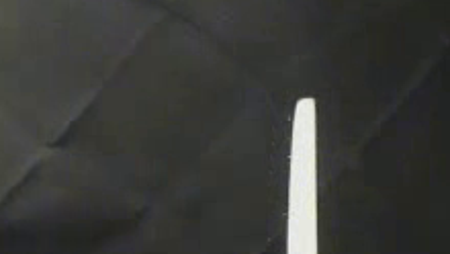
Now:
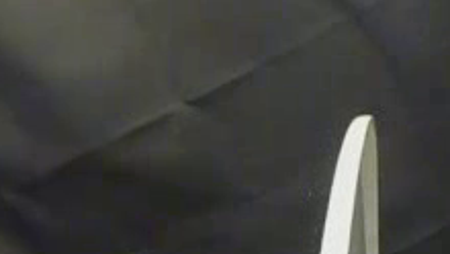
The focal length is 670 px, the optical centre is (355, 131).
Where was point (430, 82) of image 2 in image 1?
[266, 46]
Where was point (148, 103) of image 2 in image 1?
[17, 155]
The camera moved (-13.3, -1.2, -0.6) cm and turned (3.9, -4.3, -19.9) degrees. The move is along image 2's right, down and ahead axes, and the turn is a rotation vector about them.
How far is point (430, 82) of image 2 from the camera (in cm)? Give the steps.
In image 1: (266, 46)
Lens distortion: too large to triangulate
Depth ≈ 105.0 cm
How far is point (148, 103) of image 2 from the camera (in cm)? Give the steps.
In image 1: (17, 155)
Lens distortion: too large to triangulate
Depth ≈ 100.8 cm
